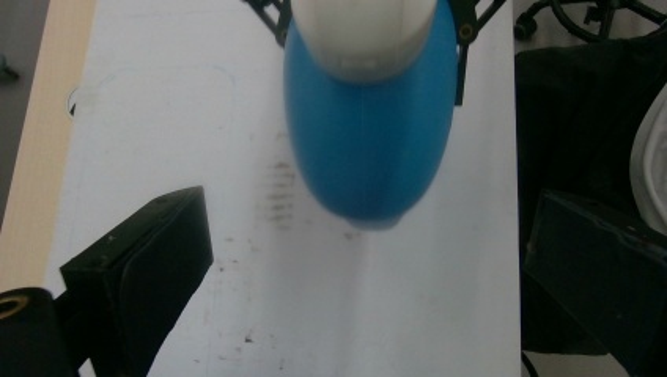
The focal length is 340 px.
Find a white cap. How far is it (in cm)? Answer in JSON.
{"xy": [364, 35], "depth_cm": 7.4}
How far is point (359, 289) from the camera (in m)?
0.335
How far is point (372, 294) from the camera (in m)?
0.333
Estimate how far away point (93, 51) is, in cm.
42.4
